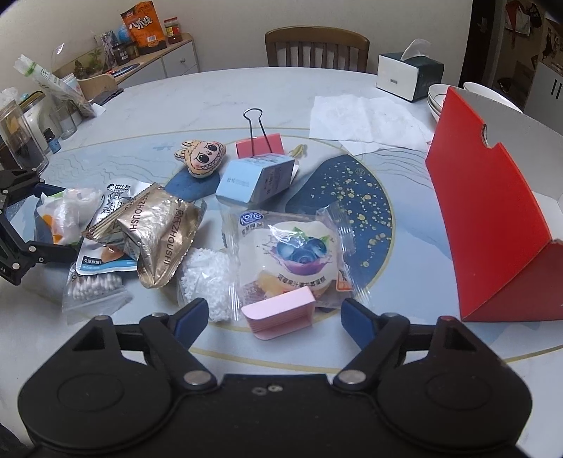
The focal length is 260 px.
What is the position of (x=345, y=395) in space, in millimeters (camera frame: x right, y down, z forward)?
(16, 35, 51)

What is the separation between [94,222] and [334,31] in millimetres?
1130

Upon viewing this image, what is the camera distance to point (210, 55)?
1027mm

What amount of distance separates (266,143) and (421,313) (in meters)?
0.232

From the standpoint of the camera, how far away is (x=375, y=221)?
23.3cm

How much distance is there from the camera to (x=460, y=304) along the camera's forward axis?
174 millimetres

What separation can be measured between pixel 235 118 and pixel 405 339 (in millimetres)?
381

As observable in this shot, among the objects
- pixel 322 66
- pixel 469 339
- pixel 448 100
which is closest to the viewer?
pixel 469 339

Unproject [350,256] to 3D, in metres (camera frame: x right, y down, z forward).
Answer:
(0.062, 0.013, 0.212)

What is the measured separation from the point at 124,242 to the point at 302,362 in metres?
0.170

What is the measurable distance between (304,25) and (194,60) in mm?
553

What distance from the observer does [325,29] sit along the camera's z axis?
823 millimetres

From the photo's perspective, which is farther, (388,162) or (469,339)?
(388,162)

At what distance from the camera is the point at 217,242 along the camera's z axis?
0.231 m

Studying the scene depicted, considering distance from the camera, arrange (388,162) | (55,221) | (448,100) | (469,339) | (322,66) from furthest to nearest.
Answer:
(322,66) > (388,162) > (448,100) > (55,221) > (469,339)

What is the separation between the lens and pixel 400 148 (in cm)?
30.1

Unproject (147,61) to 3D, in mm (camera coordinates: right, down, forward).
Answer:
(-468, -651, 704)

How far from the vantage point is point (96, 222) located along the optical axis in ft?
0.676

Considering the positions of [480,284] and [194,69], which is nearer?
[480,284]

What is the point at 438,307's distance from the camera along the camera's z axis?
17.8cm

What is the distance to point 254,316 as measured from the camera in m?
0.144

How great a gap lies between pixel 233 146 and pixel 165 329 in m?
0.284

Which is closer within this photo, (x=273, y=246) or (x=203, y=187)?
(x=273, y=246)
